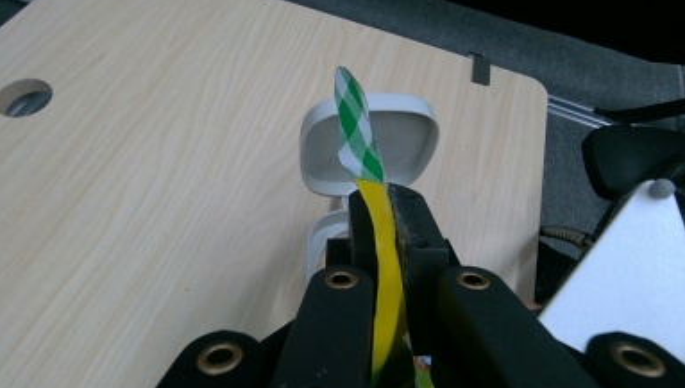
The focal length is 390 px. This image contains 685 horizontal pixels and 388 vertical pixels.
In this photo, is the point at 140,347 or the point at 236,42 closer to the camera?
the point at 140,347

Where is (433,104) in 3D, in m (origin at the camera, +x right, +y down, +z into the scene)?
(0.102, -0.100, 0.434)

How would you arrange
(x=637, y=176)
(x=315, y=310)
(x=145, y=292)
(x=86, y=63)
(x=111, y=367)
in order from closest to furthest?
(x=315, y=310), (x=111, y=367), (x=145, y=292), (x=637, y=176), (x=86, y=63)

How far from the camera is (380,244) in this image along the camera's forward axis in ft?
0.291

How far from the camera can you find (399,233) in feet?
0.293

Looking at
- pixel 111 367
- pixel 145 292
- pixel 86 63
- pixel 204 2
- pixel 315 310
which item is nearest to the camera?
pixel 315 310

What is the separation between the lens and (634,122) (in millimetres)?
1315

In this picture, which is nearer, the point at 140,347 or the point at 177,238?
the point at 140,347

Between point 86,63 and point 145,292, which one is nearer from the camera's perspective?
point 145,292

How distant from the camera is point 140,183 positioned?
35.2 cm

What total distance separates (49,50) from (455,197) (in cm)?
45.3

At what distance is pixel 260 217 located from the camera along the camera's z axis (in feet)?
1.141

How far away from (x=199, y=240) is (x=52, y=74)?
0.251 metres

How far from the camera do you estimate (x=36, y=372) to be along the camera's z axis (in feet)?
0.901

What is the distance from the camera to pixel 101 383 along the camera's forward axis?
0.274 metres

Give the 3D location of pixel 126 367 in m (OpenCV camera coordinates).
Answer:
(-0.156, 0.125, 0.281)

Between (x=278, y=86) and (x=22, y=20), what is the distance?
0.296 metres

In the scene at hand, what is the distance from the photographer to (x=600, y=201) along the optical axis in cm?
119.4

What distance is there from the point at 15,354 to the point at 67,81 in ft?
0.870

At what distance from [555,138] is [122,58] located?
129.2cm

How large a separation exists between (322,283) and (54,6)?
0.552m

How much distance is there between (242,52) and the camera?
1.450 ft

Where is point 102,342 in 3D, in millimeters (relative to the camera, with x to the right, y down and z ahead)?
(-177, 110, 287)
